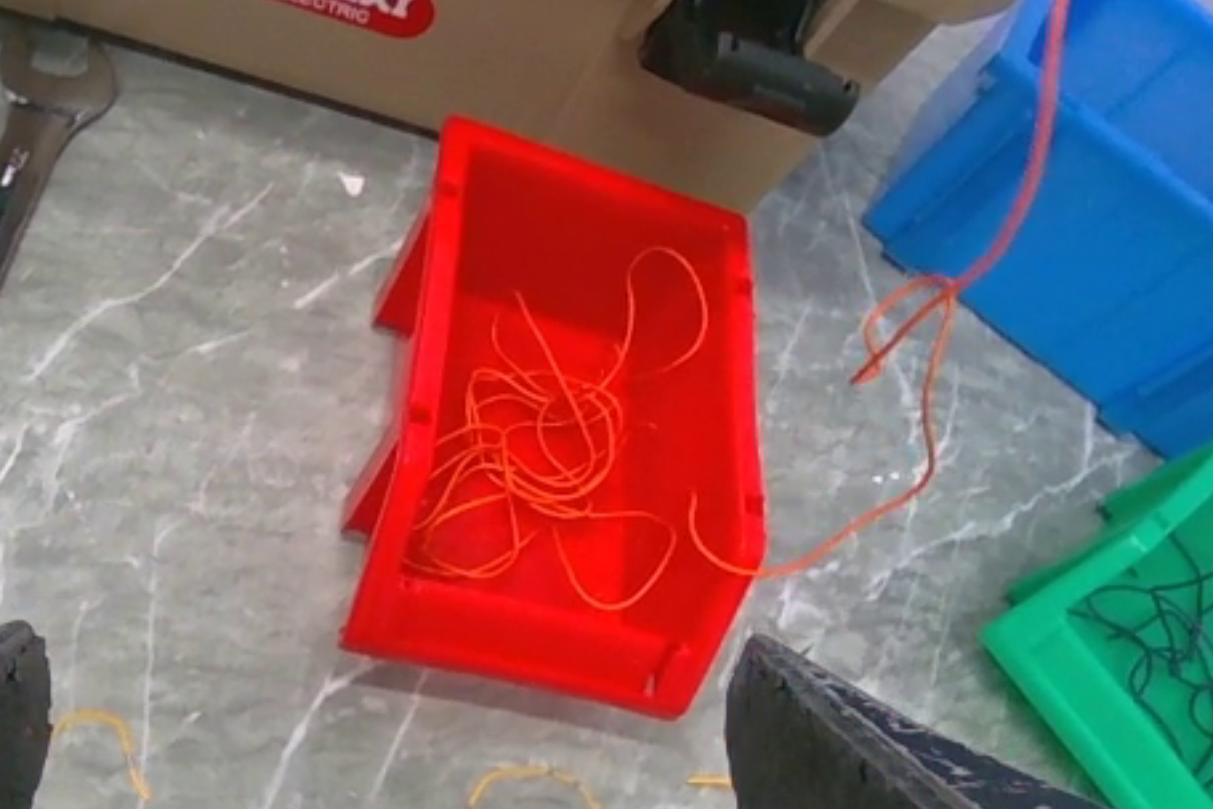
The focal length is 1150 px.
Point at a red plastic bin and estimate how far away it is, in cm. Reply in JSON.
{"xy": [536, 230], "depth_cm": 42.5}
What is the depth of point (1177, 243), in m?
0.489
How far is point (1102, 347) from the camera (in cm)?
54.5
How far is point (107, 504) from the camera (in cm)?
37.8
